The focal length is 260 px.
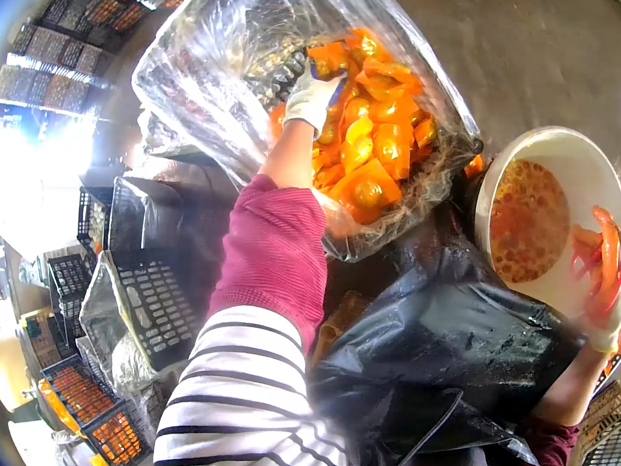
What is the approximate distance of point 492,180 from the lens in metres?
0.294

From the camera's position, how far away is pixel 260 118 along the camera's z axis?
1.267 feet

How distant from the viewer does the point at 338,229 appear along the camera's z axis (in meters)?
0.421

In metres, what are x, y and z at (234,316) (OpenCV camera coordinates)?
(-0.052, 0.055, 0.165)

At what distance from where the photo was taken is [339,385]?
340 mm

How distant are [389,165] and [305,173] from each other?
18.0cm

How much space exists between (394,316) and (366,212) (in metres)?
0.197

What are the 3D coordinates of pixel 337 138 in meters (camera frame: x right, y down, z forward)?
(0.041, -0.153, 0.409)

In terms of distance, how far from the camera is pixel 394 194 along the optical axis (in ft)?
1.368

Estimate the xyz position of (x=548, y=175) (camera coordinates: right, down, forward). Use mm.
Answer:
(519, -125, 390)

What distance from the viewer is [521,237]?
0.432 m

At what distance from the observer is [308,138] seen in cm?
32.3

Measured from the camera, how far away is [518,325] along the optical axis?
0.229m

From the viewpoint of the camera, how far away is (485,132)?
0.561m
